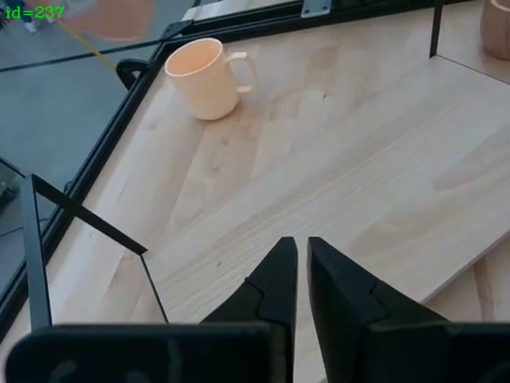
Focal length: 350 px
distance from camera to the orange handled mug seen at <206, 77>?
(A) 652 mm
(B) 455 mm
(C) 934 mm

(B) 455 mm

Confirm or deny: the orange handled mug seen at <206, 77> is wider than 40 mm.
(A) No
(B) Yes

(B) Yes

